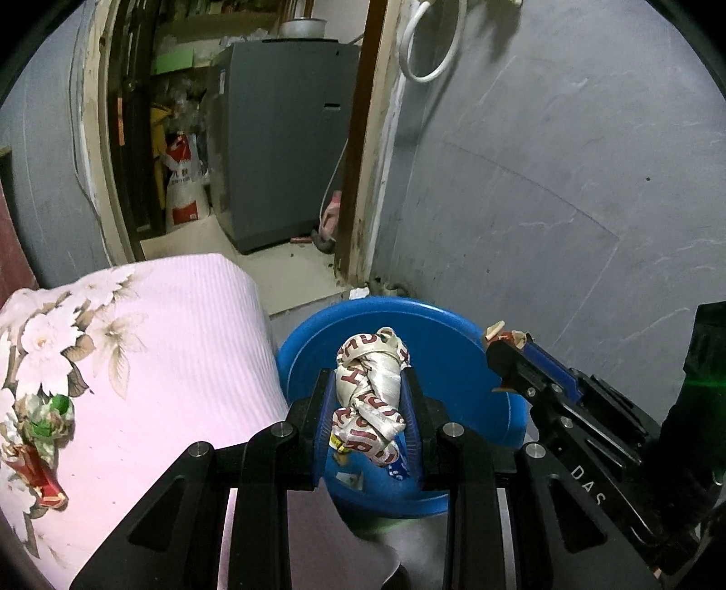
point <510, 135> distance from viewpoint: 47.6cm.
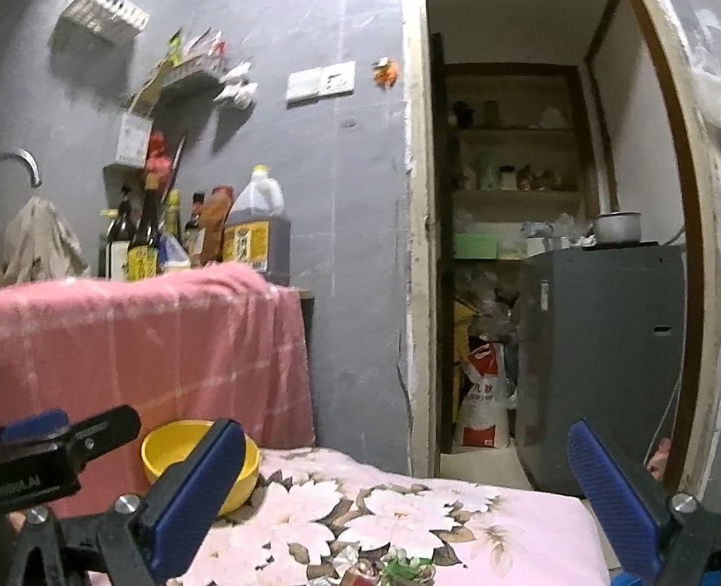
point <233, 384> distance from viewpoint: 51.2cm.
